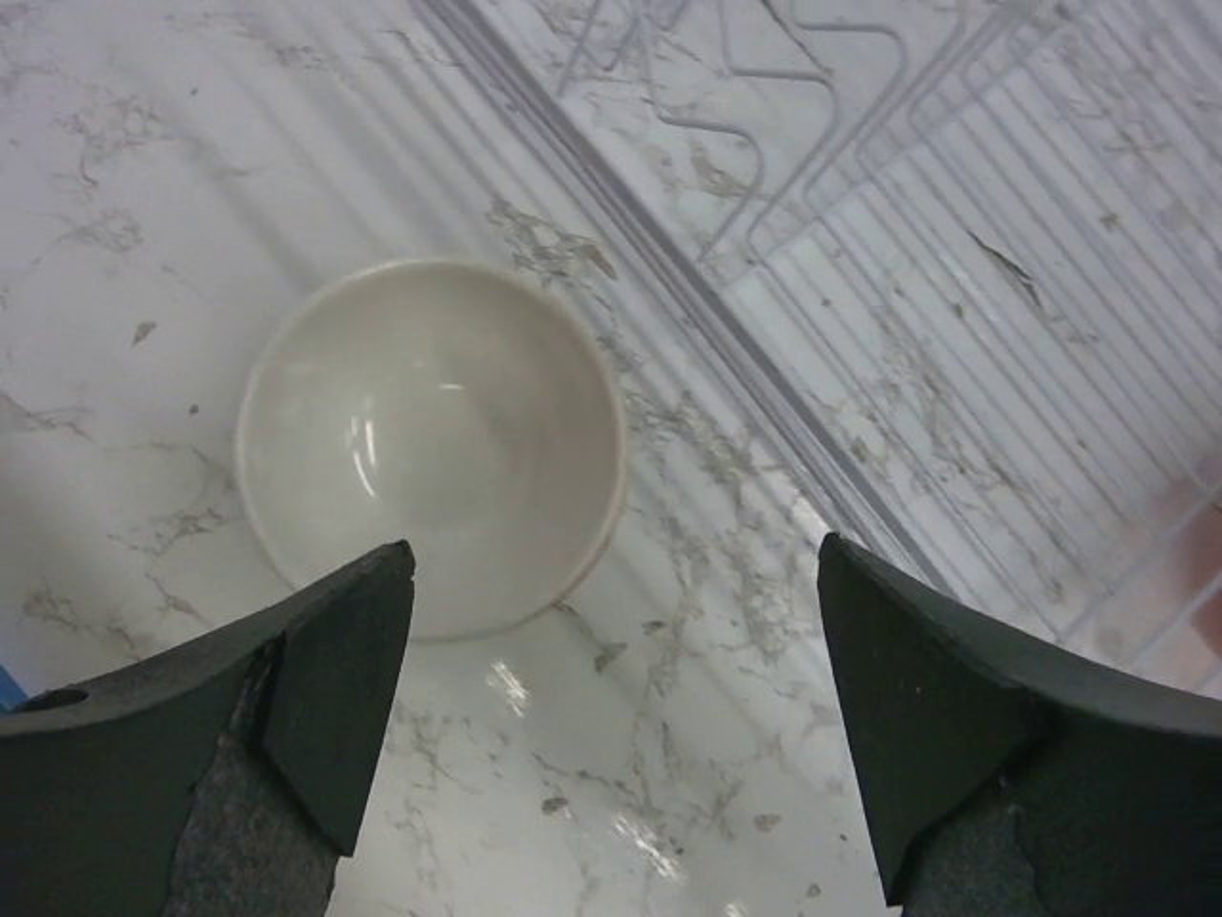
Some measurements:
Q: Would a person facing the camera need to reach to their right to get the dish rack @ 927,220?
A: no
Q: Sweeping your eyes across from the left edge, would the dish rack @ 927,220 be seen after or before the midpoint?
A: after
